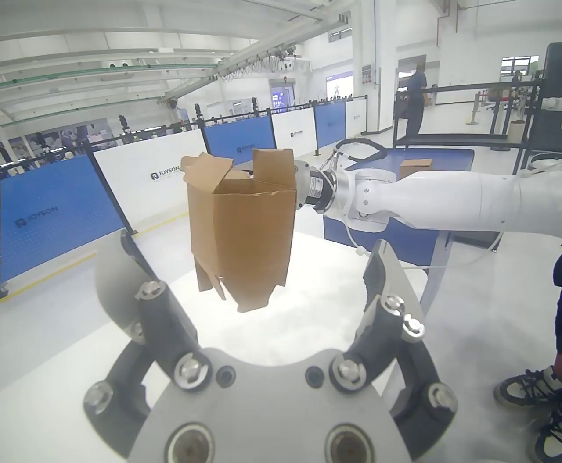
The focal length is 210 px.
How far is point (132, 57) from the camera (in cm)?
446.4
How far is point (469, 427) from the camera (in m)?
0.679
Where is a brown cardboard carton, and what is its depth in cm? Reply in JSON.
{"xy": [408, 166], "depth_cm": 62.3}
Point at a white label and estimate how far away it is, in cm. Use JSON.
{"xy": [315, 190], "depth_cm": 30.8}
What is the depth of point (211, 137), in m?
3.160
